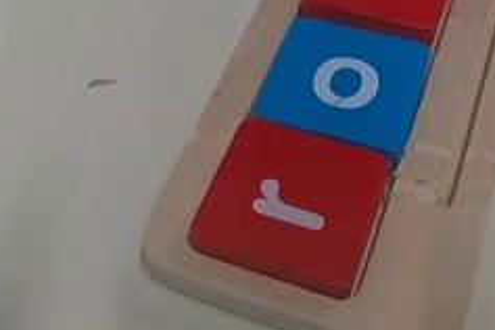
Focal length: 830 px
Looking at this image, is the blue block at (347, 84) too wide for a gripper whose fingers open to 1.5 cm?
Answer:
yes
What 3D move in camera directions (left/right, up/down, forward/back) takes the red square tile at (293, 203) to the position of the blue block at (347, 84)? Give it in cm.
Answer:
1.4 cm right / 2.4 cm up / 1.7 cm forward
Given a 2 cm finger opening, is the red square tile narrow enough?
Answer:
no
